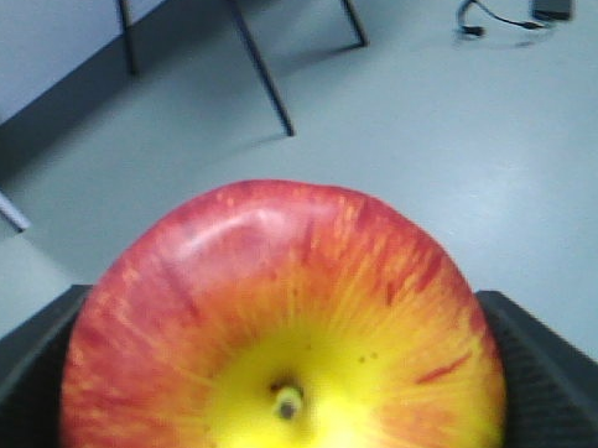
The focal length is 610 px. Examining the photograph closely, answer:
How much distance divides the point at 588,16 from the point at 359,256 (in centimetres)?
177.8

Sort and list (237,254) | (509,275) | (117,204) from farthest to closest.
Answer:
(117,204), (509,275), (237,254)

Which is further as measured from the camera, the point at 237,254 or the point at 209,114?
the point at 209,114

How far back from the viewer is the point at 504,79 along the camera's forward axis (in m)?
1.54

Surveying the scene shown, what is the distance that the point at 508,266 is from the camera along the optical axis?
51.70 inches

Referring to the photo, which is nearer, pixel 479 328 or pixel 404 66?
pixel 479 328

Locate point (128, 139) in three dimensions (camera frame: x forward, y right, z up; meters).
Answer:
(1.555, -0.439, 0.218)

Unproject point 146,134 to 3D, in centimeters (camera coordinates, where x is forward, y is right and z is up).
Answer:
(155.9, -39.3, 23.2)

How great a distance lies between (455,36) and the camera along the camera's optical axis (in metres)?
1.62

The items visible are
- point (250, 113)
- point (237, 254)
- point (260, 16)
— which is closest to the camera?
point (237, 254)

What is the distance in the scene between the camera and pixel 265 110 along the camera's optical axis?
5.121ft

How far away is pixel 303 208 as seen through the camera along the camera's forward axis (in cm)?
10.3

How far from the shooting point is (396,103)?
1.54m

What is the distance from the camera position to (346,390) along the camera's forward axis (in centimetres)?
10.1

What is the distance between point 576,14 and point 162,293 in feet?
5.88

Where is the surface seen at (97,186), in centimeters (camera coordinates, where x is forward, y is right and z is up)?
(149.4, -49.5, 9.3)

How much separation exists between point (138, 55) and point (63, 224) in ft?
1.78

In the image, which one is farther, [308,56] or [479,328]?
[308,56]

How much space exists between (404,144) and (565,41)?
0.53 meters

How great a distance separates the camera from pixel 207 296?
0.317 ft

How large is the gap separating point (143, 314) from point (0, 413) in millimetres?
23

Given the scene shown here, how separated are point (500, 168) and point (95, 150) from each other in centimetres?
99.5

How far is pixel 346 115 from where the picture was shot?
153.3 centimetres
